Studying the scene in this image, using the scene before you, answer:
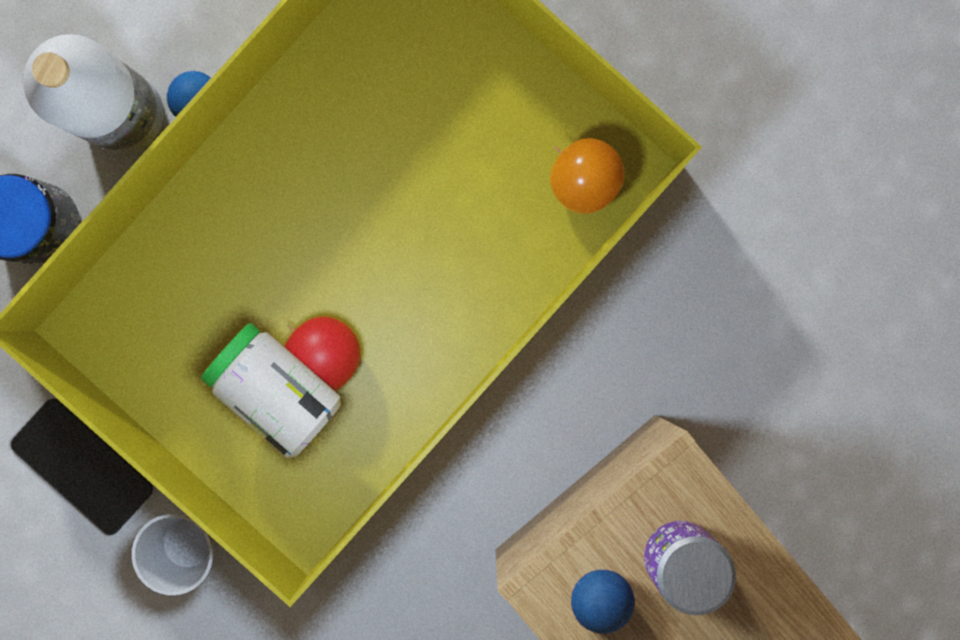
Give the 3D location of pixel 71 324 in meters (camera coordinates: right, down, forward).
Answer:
(-0.437, 0.005, 1.811)

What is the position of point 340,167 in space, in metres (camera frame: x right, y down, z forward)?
(-0.149, -0.163, 1.811)

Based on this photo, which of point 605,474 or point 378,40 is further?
point 378,40

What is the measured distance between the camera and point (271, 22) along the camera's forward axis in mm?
1660

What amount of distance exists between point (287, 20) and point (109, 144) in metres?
0.221

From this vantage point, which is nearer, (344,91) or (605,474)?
(605,474)

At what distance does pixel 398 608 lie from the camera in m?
1.813

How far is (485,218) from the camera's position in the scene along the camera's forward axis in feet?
5.942

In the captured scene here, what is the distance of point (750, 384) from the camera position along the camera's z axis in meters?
1.814

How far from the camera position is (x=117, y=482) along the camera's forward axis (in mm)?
1805

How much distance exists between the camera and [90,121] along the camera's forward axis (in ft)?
5.181

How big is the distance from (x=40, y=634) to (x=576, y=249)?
27.81 inches

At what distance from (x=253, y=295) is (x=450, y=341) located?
0.710 feet

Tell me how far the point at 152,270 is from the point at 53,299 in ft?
0.356

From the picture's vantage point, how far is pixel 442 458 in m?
1.813

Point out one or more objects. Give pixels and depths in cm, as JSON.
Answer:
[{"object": "can", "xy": [689, 568], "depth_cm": 141.0}, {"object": "bottle", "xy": [92, 94], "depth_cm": 155.7}]

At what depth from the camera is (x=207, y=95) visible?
1665 mm
